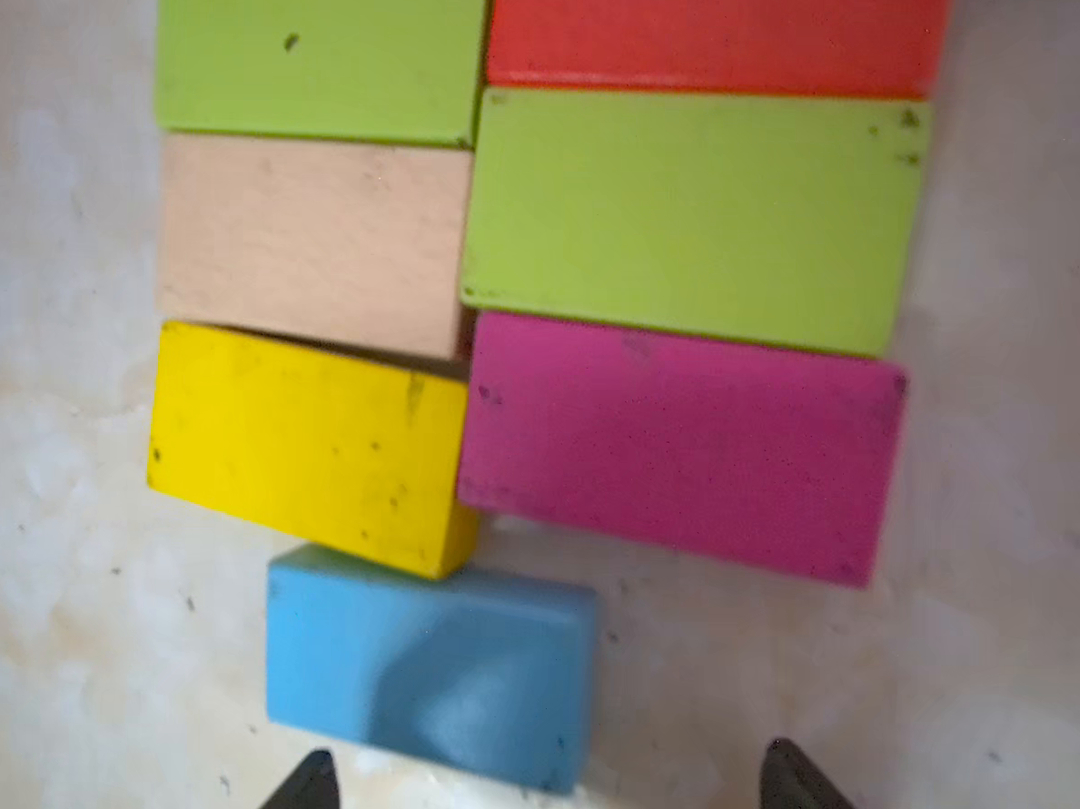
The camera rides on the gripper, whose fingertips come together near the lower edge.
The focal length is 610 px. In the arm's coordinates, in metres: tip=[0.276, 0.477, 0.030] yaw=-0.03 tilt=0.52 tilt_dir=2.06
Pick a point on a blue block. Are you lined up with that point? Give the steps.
Blue block: pixel (430, 664)
Spot straight below the gripper: (546, 785)
Error right in the image: about -0.021 m
Error up in the image: about 0.016 m
Image right, in the arm's axes = (cos(yaw), sin(yaw)) = (cos(-0.03), sin(-0.03)) = (1.000, -0.030)
Image up, in the arm's axes = (-sin(yaw), cos(yaw)) = (0.030, 1.000)
Move = error right * image right + error up * image up = -0.021 * (1.000, -0.030) + 0.016 * (0.030, 1.000) = (-0.021, 0.017) m
Target = tip + move = (0.276, 0.477) + (-0.021, 0.017) = (0.255, 0.494) m
Distance to move = sqrt((-0.021)^2 + 0.017^2) = 0.027 m
Lined up (within 0.02 m)? 0.027 >= 0.02, so no
